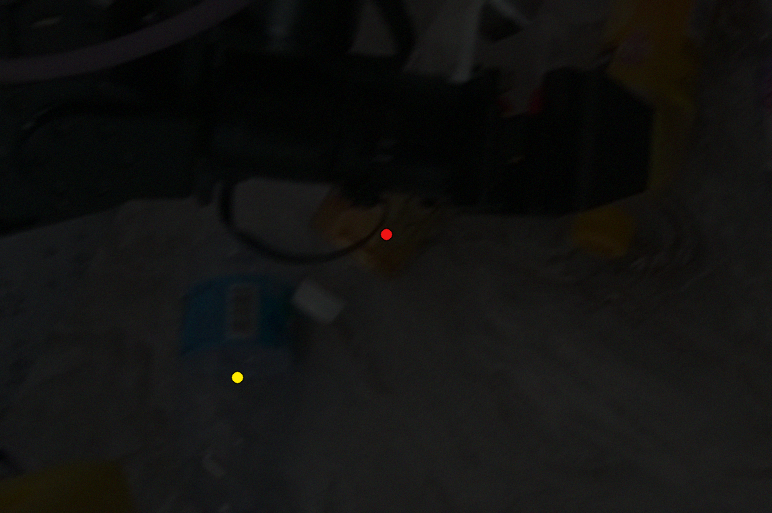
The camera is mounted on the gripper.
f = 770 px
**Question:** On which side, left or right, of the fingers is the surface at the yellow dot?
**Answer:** left

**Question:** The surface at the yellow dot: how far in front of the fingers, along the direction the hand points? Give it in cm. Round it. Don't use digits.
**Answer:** thirty-one centimetres

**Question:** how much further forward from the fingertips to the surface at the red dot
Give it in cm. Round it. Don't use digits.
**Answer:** thirty-four centimetres

